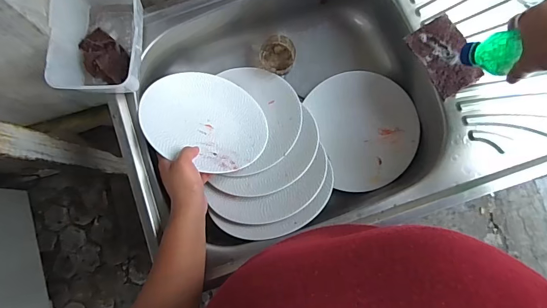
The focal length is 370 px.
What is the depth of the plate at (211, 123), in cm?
60.2
